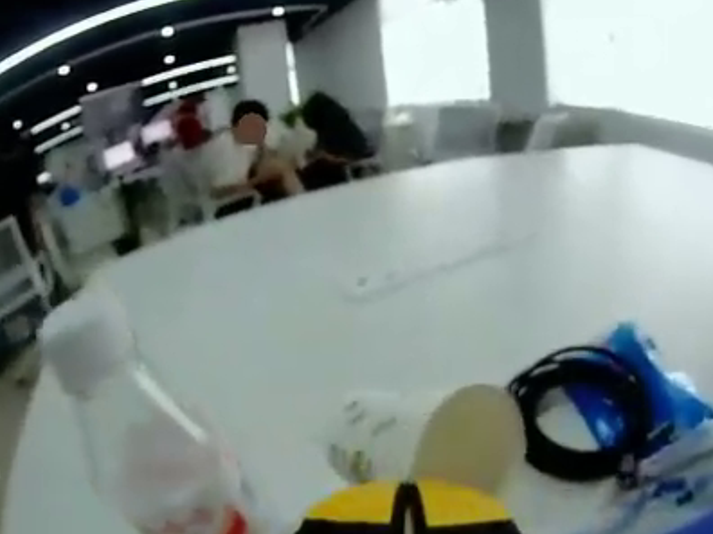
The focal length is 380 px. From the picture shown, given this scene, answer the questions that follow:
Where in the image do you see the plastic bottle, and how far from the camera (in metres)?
(155, 470), 0.102 metres

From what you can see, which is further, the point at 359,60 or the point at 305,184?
the point at 359,60

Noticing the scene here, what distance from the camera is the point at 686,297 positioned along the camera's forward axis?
32.4 centimetres

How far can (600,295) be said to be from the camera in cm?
36.2

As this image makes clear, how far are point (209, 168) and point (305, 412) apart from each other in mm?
2169

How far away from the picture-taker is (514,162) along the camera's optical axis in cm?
111.1

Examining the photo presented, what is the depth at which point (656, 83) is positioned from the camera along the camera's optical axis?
5.558 ft

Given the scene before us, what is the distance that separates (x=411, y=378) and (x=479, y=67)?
3509mm

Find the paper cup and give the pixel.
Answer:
(434,439)

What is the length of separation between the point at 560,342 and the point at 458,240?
27.4 cm

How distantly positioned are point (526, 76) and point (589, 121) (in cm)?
65.7

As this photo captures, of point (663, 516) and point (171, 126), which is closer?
point (663, 516)

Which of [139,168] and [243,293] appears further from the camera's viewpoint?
[139,168]

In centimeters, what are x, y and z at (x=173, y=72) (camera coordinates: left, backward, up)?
(282.6, -481.1, 301.5)

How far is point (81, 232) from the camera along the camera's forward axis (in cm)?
335.4

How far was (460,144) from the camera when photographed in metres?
2.485

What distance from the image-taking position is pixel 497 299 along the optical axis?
0.387 metres

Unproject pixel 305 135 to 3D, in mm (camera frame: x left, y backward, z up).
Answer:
(442, -3044, 1096)

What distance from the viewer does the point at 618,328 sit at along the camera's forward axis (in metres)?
0.244
